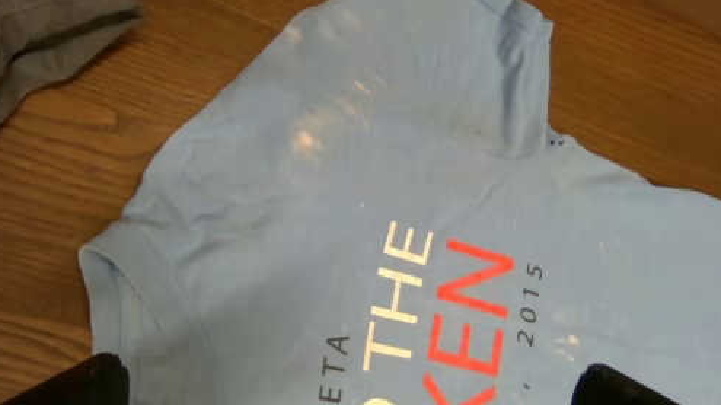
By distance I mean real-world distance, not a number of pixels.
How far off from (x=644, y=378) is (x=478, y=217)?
0.618 feet

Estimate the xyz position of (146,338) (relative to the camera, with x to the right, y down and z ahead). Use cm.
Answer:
(-12.0, 7.6, 26.1)

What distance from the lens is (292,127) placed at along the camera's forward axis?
11.90 inches

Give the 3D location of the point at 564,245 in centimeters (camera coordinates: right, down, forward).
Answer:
(15.4, 3.3, 35.9)

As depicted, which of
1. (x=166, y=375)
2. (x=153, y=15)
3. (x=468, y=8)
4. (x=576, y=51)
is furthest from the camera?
(x=576, y=51)

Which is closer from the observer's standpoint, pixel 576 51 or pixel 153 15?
pixel 153 15

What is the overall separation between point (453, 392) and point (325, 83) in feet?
0.730

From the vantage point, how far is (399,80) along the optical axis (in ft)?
1.091

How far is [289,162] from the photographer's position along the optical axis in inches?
11.78

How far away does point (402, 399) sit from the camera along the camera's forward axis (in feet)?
0.993

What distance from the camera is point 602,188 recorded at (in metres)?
0.378

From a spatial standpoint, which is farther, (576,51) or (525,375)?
(576,51)

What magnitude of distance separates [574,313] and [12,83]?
1.269ft

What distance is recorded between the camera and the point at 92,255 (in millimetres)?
254

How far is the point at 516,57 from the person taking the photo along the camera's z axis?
364 millimetres

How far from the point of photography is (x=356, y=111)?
0.318 m

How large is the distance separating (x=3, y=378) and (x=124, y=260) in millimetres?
83

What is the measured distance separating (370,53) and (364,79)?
0.020 m

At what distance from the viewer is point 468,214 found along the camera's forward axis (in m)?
0.337

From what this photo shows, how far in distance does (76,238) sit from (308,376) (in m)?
0.155

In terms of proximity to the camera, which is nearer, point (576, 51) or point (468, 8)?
point (468, 8)

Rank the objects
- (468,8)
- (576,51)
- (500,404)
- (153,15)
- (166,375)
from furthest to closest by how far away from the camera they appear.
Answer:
(576,51), (468,8), (500,404), (153,15), (166,375)

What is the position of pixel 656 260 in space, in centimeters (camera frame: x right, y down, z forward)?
(24.1, 4.7, 38.6)
